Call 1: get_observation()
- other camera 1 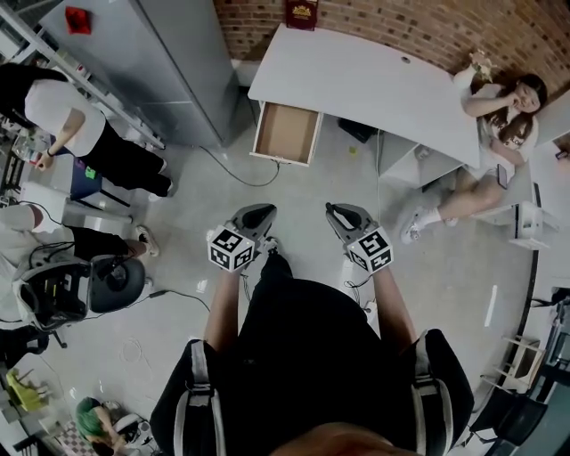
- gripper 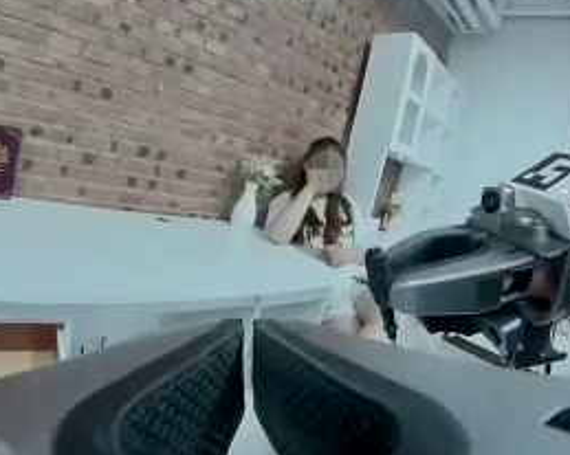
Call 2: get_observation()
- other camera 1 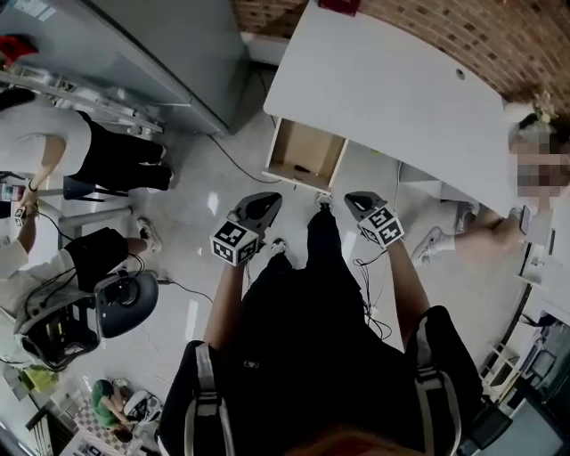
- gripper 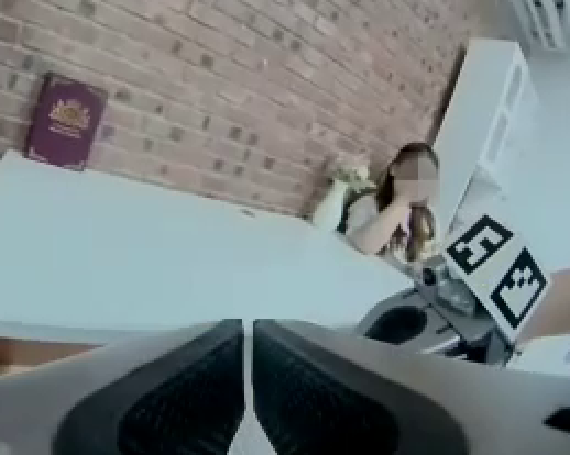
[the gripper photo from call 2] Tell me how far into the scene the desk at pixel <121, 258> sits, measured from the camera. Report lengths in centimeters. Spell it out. fifty-three centimetres
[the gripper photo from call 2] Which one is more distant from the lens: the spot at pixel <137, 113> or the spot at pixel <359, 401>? the spot at pixel <137, 113>
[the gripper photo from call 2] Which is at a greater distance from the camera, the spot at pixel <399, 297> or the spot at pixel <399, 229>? the spot at pixel <399, 229>
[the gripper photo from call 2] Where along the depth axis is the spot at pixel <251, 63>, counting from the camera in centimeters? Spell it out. ninety-four centimetres
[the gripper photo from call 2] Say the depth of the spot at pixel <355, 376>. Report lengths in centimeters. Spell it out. eight centimetres
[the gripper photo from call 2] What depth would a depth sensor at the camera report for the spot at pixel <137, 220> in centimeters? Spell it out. sixty-nine centimetres
